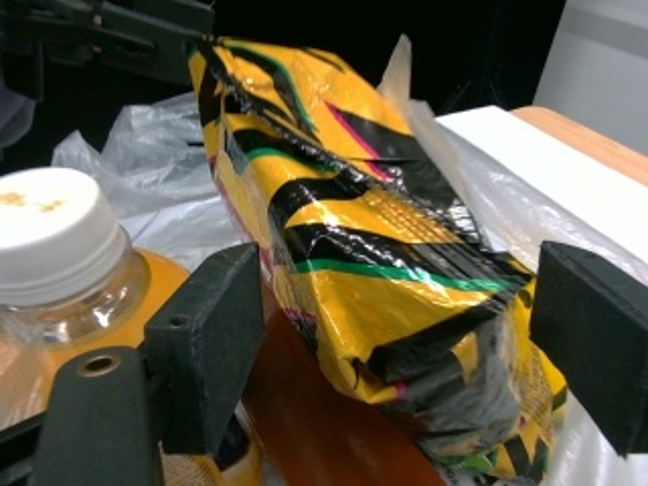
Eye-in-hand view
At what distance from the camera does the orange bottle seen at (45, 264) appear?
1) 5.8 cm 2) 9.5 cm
2
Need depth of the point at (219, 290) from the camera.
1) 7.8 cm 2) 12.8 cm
1
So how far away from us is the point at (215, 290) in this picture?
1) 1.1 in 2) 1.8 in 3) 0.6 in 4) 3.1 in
4
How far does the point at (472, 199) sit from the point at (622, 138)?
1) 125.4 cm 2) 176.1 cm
1
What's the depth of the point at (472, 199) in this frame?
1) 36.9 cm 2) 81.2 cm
1
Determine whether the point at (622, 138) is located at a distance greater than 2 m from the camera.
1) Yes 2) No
2
